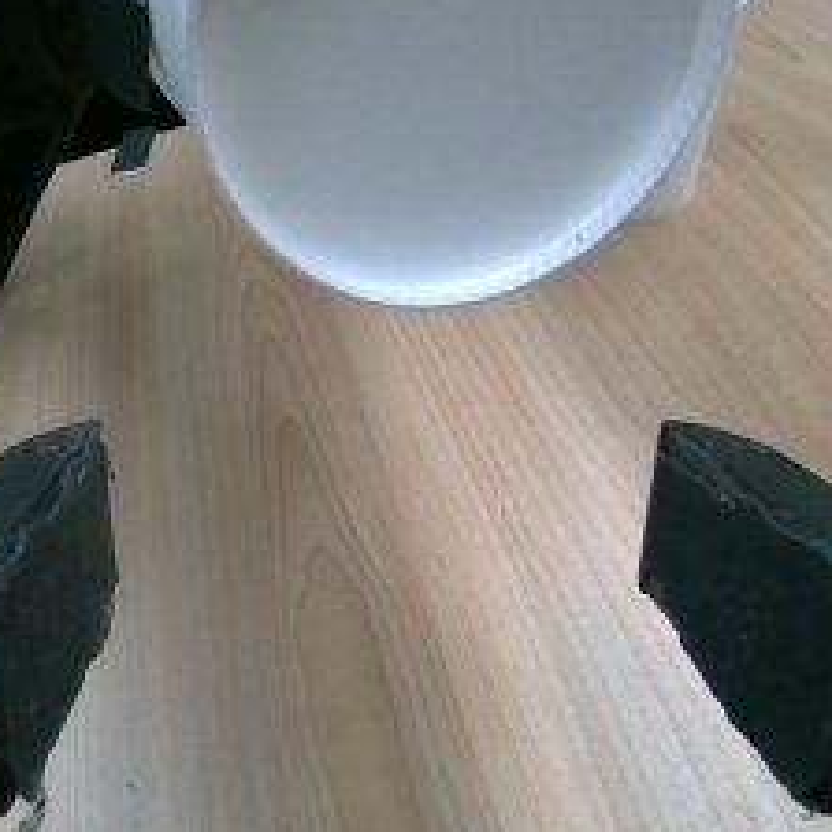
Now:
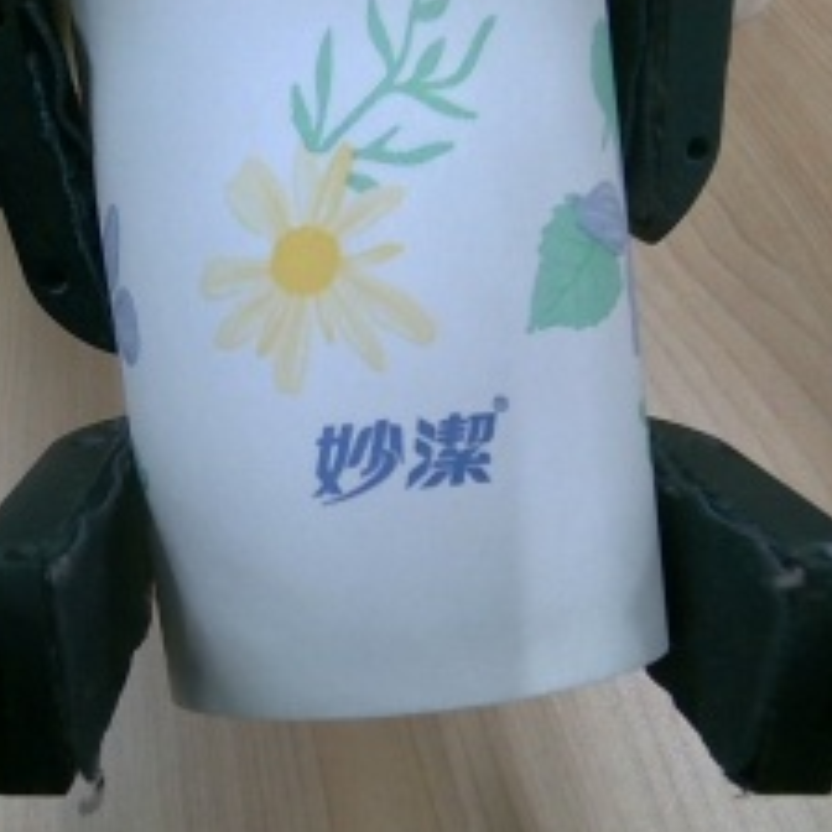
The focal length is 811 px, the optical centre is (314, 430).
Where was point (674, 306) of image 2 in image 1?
[618, 448]
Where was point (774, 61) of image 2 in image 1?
[695, 246]
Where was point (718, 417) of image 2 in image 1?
hidden
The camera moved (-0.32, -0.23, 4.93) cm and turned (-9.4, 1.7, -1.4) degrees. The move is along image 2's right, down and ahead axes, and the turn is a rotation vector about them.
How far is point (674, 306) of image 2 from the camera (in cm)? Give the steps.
In image 1: (618, 448)
Lens distortion: small
With the camera's turn undone = (618, 448) rotated by (9.4, -1.7, 1.4) degrees = (595, 322)
Parallax in x = 595 - 674 = -79 px
Pixels from centre = 595 - 314 = 281 px
Depth = (focal length * move right - pixels from centre * move ahead) / parallax = (811 * (-0.32) - 281 * 4.93) / (-79) = (-259.52 - 1385.33) / (-79) = -1644.85 / (-79) = 20.8 cm
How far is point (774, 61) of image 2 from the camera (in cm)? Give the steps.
In image 1: (695, 246)
Lens distortion: small
With the camera's turn undone = (695, 246) rotated by (9.4, -1.7, 1.4) degrees = (691, 113)
Parallax in x = 691 - 774 = -83 px
Pixels from centre = 691 - 314 = 377 px
Depth = (focal length * move right - pixels from centre * move ahead) / parallax = (811 * (-0.32) - 377 * 4.93) / (-83) = (-259.52 - 1858.61) / (-83) = -2118.13 / (-83) = 25.5 cm
